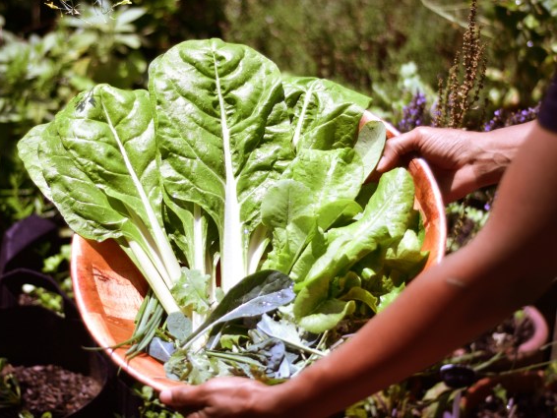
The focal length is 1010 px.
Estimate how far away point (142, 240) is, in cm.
112.5
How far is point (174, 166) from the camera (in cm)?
111.7
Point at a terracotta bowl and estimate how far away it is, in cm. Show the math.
Location: (127, 287)
Endpoints: (83, 314), (440, 199)
Apparent span = sqrt((440 - 83)^2 + (314 - 199)^2) = 375 px
Real span: about 40.1 cm
Depth = focal length * real span / apparent span = 1010 * 40.1 / 375 = 108.0 cm
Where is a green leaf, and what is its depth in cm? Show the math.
Location: (221, 136)
Endpoints: (206, 41), (241, 277)
Apparent span = sqrt((241 - 206)^2 + (277 - 41)^2) = 239 px
Real span: about 26.8 cm
Depth = focal length * real span / apparent span = 1010 * 26.8 / 239 = 113.3 cm
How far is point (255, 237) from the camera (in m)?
1.130
